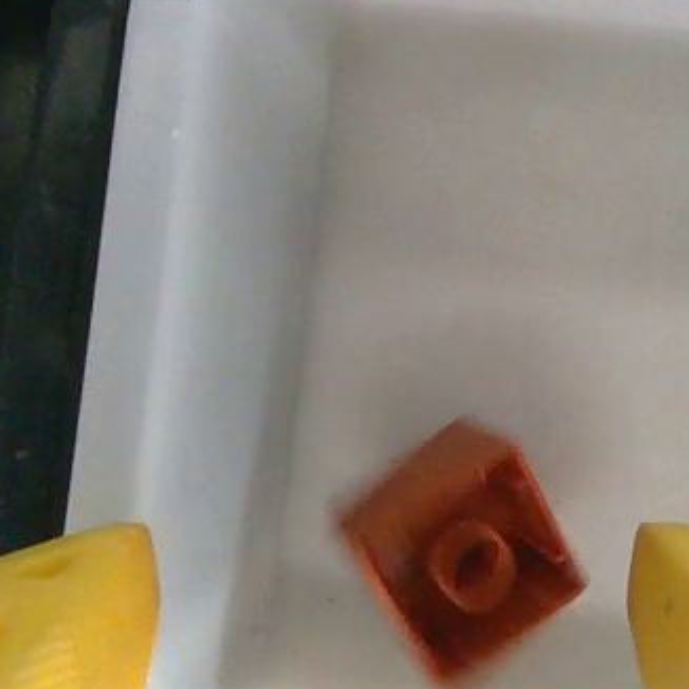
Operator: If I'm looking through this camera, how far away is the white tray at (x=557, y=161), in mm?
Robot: Approximately 167 millimetres.
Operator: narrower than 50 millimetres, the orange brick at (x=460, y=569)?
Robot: Yes.
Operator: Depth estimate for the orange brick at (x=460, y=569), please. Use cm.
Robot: Somewhere near 14.6 centimetres.
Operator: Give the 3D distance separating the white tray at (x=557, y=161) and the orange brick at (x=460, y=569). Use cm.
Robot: They're about 8.0 centimetres apart.
